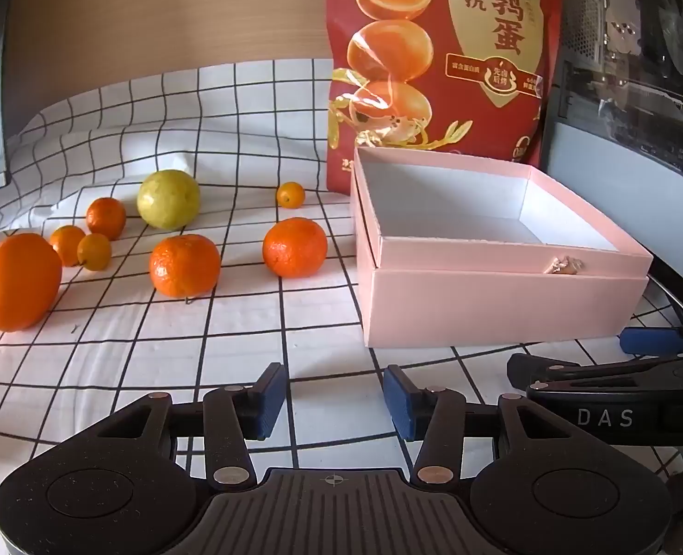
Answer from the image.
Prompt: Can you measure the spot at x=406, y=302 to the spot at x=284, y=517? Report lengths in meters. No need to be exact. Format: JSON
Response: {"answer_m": 0.13}

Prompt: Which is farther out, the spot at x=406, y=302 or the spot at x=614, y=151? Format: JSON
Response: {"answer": "spot at x=614, y=151"}

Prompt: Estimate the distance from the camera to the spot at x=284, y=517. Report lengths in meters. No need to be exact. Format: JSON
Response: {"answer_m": 0.05}

